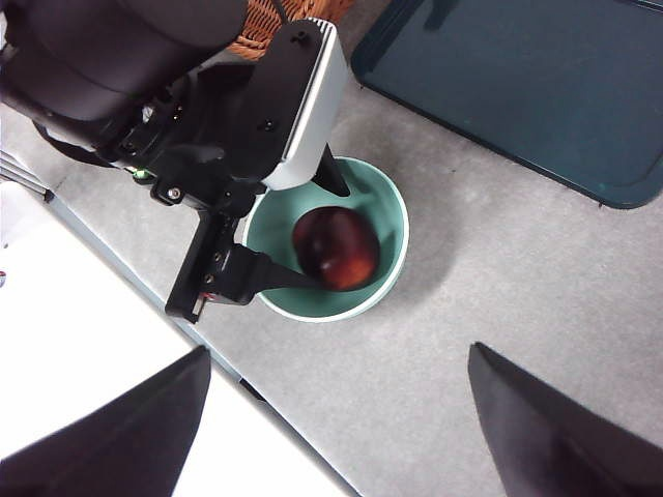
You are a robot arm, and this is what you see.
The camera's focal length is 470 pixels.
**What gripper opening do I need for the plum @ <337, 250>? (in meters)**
0.058 meters

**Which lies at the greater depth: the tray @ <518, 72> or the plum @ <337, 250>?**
the tray

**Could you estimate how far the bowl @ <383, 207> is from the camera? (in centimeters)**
33.9 centimeters

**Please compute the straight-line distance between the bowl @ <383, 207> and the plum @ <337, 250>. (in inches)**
2.4 inches

